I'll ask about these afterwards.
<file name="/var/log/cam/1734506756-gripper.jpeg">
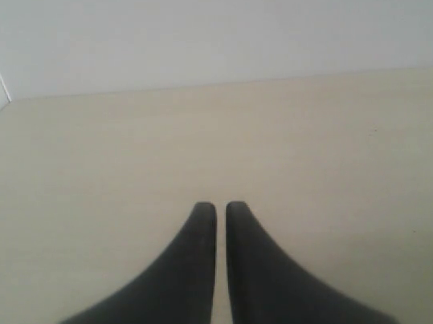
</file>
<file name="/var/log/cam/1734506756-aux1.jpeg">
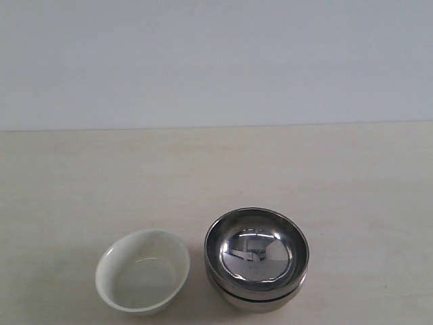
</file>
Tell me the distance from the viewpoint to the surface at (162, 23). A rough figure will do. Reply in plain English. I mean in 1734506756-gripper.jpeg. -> About 24 in.
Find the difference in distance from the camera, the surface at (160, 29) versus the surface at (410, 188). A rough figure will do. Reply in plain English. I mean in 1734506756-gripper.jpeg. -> The surface at (160, 29) is farther by 8 in.
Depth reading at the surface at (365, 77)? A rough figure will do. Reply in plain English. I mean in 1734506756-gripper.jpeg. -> 25 in from the camera.
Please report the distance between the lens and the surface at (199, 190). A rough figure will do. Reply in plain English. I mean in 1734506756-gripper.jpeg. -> I'd say 17 in.
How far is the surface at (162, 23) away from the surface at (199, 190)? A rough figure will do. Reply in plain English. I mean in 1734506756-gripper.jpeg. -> I'd say 12 in.
